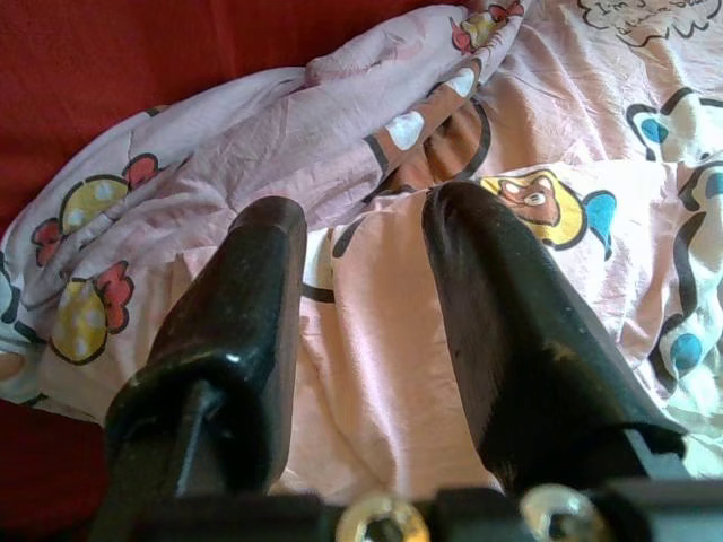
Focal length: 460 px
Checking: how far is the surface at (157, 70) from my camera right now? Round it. 39 centimeters
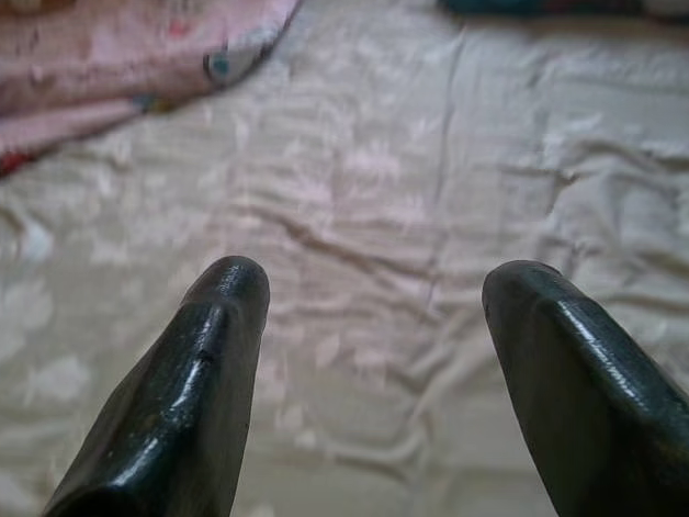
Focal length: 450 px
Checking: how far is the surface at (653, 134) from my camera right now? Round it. 64 centimeters
